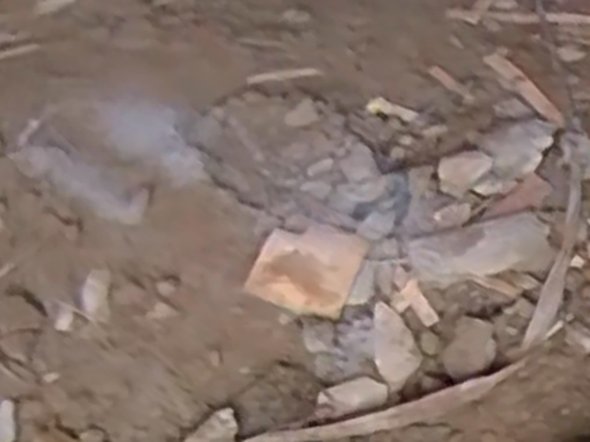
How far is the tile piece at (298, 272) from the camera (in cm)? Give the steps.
Endpoints: (261, 247), (353, 287)
Physical size ≈ 10.7 cm
Apparent size = sqrt((353 - 261)^2 + (287 - 247)^2) = 100 px
Focal length ≈ 950 px
Depth = focal length * physical size / apparent size = 950 * 10.7 / 100 = 101.7 cm
